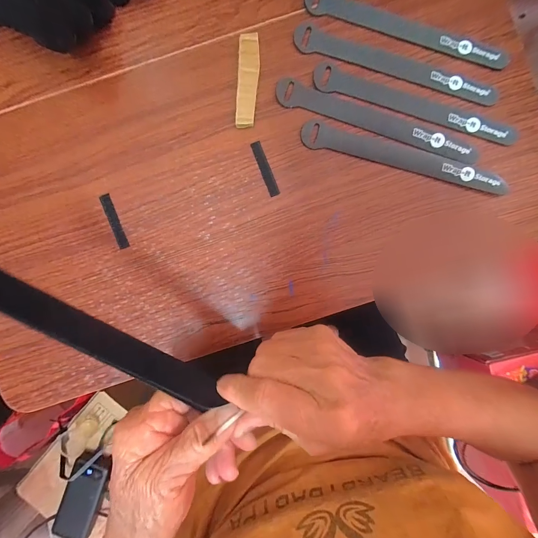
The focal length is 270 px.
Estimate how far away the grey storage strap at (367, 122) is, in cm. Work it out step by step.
Edge pixels: (276, 89), (477, 155)
True span ≈ 20.1 cm
Apparent span = √((477 − 276)² + (155 − 89)²) = 212 px
Depth = focal length × true span ÷ apparent span = 270 × 20.1 ÷ 212 = 25.6 cm
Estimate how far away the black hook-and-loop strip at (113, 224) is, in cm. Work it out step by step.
Edge pixels: (103, 194), (125, 248)
True span ≈ 5.7 cm
Apparent span = √((125 − 103)² + (248 − 194)²) = 58 px
Depth = focal length × true span ÷ apparent span = 270 × 5.7 ÷ 58 = 26.5 cm
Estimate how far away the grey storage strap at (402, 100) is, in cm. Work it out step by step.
Edge pixels: (313, 73), (513, 143)
True span ≈ 20.3 cm
Apparent span = √((513 − 313)² + (143 − 73)²) = 212 px
Depth = focal length × true span ÷ apparent span = 270 × 20.3 ÷ 212 = 25.9 cm
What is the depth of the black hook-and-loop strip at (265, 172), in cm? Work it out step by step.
Edge pixels: (254, 141), (275, 196)
True span ≈ 5.6 cm
Apparent span = √((275 − 254)² + (196 − 141)²) = 59 px
Depth = focal length × true span ÷ apparent span = 270 × 5.6 ÷ 59 = 25.6 cm
